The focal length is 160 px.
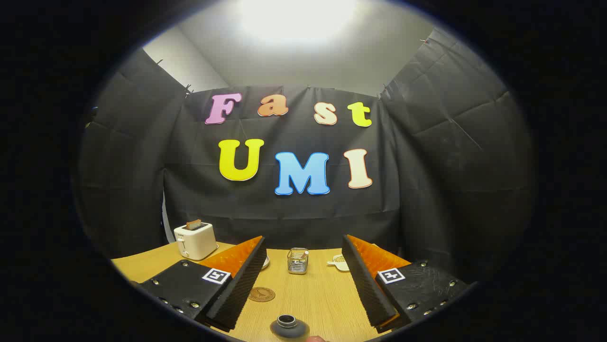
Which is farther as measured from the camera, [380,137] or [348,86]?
[348,86]

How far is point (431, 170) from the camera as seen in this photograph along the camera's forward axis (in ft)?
1.923

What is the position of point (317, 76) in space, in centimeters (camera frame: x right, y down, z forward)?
(14.3, -176.4, 189.1)

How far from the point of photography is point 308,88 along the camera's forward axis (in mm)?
1048

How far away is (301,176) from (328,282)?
25.37 inches

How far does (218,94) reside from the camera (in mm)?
987

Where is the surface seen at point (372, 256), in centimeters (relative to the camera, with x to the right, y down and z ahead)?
(5.2, 7.3, 10.2)

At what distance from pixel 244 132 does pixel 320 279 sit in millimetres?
1010

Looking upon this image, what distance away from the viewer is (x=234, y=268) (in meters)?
0.082

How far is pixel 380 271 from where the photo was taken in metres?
0.076

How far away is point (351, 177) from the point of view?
2.904 ft

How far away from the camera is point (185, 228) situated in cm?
48.6

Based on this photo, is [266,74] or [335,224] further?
[266,74]

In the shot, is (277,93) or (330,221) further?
(277,93)

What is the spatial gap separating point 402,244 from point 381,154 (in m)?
0.650

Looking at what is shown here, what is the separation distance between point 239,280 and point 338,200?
2.712 feet

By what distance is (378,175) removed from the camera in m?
0.871
